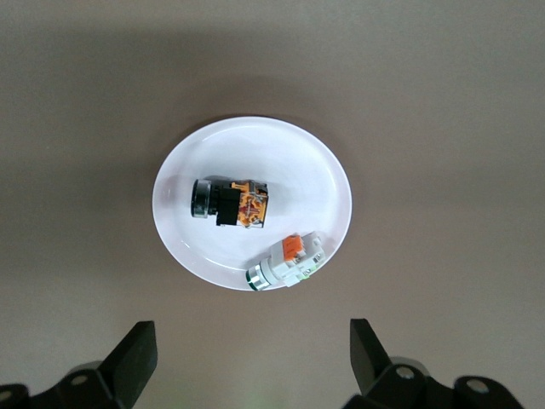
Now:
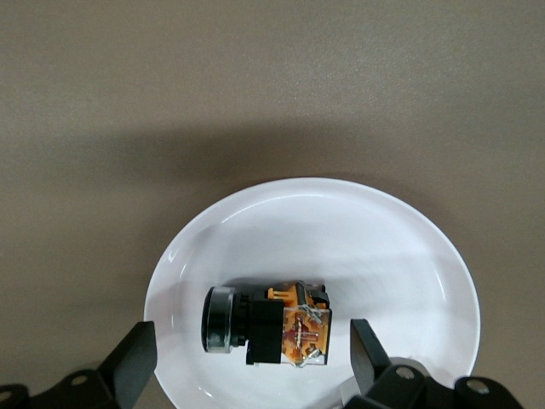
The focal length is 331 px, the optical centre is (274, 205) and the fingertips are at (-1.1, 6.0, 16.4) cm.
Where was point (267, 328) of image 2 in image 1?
[230, 204]
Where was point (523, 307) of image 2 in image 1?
[379, 207]
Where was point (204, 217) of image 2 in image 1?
[193, 136]
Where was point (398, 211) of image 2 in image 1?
[314, 143]
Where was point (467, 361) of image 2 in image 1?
[342, 234]
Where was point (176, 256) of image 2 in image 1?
[174, 159]
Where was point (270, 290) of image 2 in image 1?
[233, 183]
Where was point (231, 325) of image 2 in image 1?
[208, 202]
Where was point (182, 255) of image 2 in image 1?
[178, 158]
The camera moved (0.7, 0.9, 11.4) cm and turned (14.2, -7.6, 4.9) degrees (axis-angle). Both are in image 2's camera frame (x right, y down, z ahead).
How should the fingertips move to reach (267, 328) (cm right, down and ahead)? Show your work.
In image 1: (230, 204)
Lens distortion: small
Corrected for the turn = (230, 204) rotated by (-14.2, 7.6, -4.9) degrees = (277, 289)
Disparity in y = 289 − 328 = -39 px
Pixels from centre = 289 − 205 = 84 px
Depth = (focal length × move down − pixels from centre × move ahead) ÷ disparity = (331 × 0.9 − 84 × 11.4) ÷ (-39) = (297.9 − 957.6) ÷ (-39) = -659.7 ÷ (-39) = 16.9 cm
Right of the camera = (x − centre x) × depth ÷ focal length = (267 − 274) × 16.9 ÷ 331 = -0.4 cm
Down from the camera = (y − centre y) × depth ÷ focal length = (328 − 205) × 16.9 ÷ 331 = 6.3 cm
From the fingertips = (right, down, depth) − fingertips = (-0.4, 6.3, 16.9) − (-1.1, 6.0, 16.4) = (0.7, 0.3, 0.5) cm
Between the fingers? yes
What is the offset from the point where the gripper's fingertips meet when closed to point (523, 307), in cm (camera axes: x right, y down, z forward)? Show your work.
In image 1: (379, 207)
Lens distortion: small
Corrected for the turn = (379, 207) rotated by (-14.2, 7.6, -4.9) degrees = (437, 281)
Disparity in x = 437 − 523 = -86 px
Pixels from centre = 437 − 274 = 163 px
Depth = (focal length × move right − pixels from centre × move ahead) ÷ disparity = (331 × 0.7 − 163 × 11.4) ÷ (-86) = (231.7 − 1858.2) ÷ (-86) = -1626.5 ÷ (-86) = 18.9 cm
Right of the camera ≈ 14.4 cm
Down from the camera ≈ 5.9 cm
From the fingertips = (right, down, depth) − fingertips = (14.4, 5.9, 18.9) − (-1.1, 6.0, 16.4) = (15.5, -0.1, 2.5) cm
Between the fingers? no
